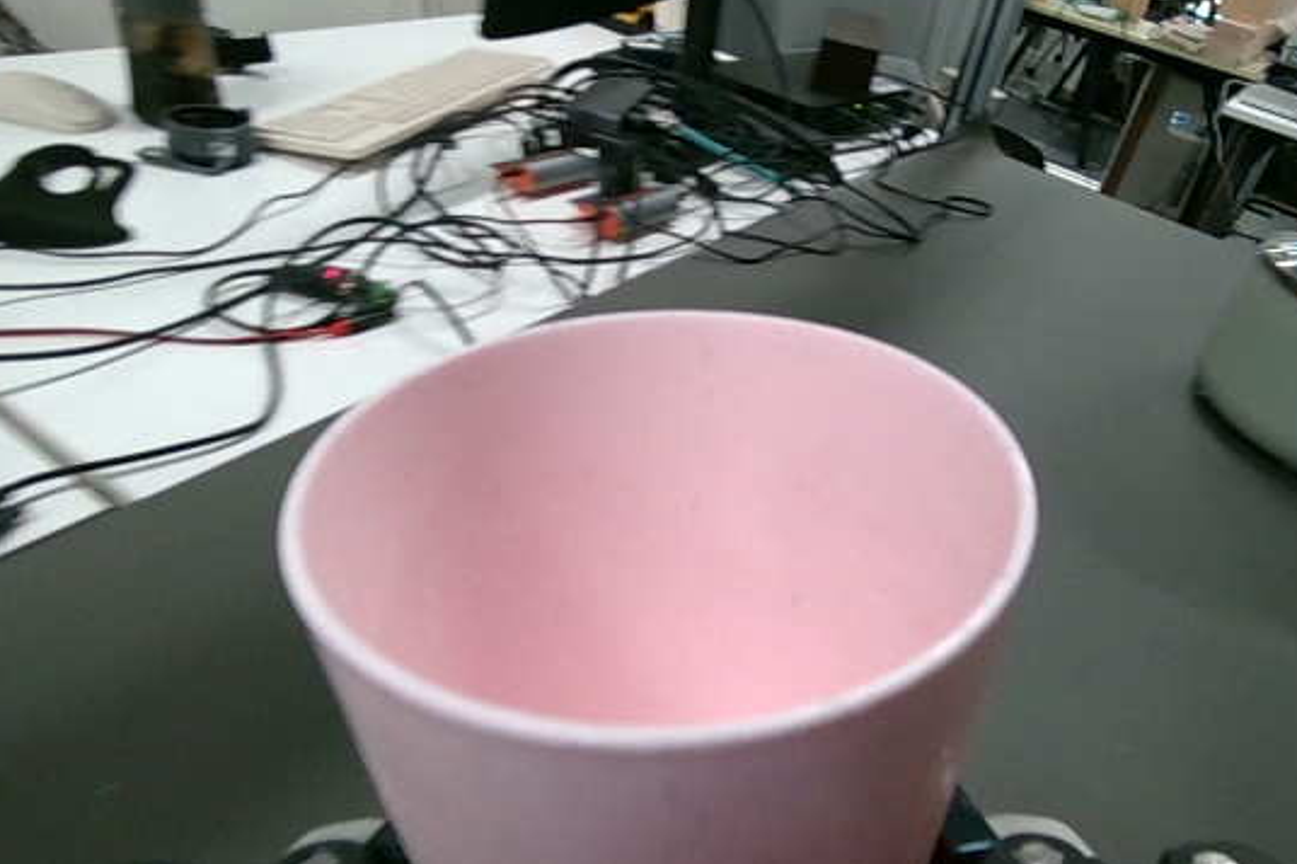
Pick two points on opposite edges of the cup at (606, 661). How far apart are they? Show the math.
Physical size ≈ 5.9 cm
Opposite edges: (323, 661), (990, 661)
Size in pixels = 990 - 323 = 667 px
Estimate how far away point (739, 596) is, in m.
0.149
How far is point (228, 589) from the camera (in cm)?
46.5
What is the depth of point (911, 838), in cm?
9.5
